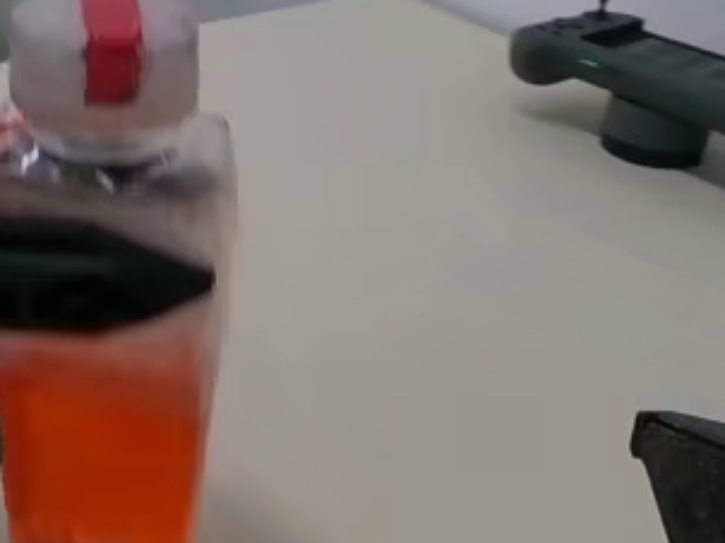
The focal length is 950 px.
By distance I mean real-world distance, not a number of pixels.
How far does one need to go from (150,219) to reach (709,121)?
449mm

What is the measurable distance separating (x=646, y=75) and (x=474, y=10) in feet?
0.871

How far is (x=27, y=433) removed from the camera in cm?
22.6

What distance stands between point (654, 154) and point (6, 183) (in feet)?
1.603

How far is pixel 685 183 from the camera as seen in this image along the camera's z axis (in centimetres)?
59.9

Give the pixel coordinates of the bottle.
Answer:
[99, 445]

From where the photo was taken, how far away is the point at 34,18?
7.30 inches

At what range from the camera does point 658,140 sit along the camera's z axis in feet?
1.996

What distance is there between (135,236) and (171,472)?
7.1 cm

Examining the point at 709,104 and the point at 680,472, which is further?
the point at 709,104

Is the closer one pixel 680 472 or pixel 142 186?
pixel 680 472

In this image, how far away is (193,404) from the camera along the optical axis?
8.92 inches

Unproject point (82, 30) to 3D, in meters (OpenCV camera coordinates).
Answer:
(-0.054, -0.047, 0.183)

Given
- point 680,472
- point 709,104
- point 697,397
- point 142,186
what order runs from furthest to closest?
point 709,104 > point 697,397 > point 142,186 > point 680,472

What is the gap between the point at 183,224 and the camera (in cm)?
20.2

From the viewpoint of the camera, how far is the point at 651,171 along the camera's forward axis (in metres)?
0.613

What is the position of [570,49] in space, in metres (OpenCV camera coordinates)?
(0.126, -0.136, 0.625)

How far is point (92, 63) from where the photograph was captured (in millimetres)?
184
